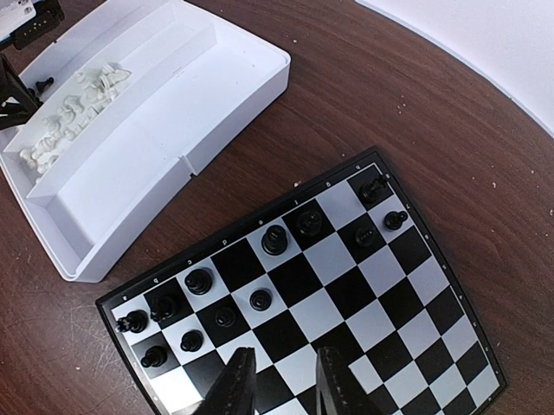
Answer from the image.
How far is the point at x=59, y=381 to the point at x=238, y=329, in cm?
Around 19.6 cm, point to point.
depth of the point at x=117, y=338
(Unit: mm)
The point at x=117, y=338 sits about 194 mm away.
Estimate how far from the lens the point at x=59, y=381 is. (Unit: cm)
18.8 cm, roughly.
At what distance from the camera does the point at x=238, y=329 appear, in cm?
Somewhere near 20.4 cm.
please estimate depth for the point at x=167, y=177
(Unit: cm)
Maybe 21.3 cm.
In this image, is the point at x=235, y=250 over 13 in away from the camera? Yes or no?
no
